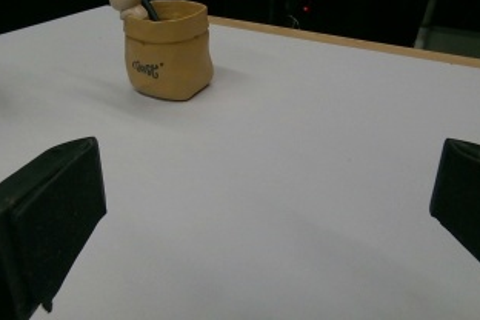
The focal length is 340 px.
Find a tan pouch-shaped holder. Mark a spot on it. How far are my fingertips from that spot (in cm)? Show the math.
Where the fingertips would meet: at (262, 154), depth ≈ 11.2 cm
Tan pouch-shaped holder: at (170, 70), depth ≈ 29.7 cm
Forward = object depth − fingertip depth = 29.7 − 11.2 = 18.5 cm
Right of the fingertips ≈ -6.8 cm
Down from the fingertips ≈ -6.4 cm
Total distance = √(forward² + right² + down²) = √(18.5² + (-6.8)² + (-6.4)²) = 20.7 cm
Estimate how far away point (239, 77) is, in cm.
35.7
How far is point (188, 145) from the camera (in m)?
0.256
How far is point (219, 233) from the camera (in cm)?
18.5
